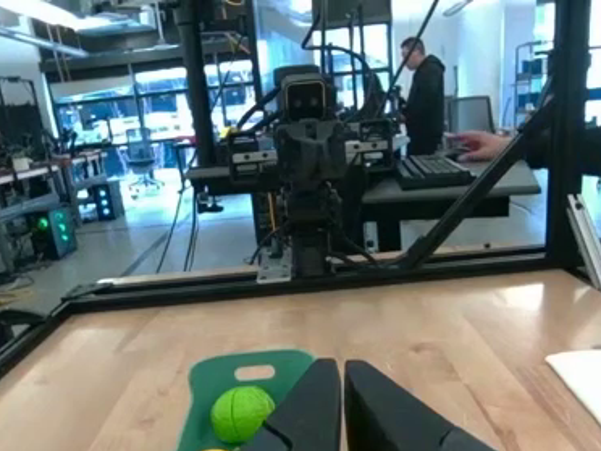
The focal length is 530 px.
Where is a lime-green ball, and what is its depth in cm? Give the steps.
Pixel: (239, 411)
Opposite edges: (219, 436), (259, 388)
Size in pixels = √((259 - 219)² + (436 - 388)²) = 62 px
Actual size ≈ 4.7 cm
Depth = focal length × actual size / size in pixels = 530 × 4.7 / 62 = 40.2 cm
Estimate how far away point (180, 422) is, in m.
0.458
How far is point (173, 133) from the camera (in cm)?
475.1
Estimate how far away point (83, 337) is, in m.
0.674
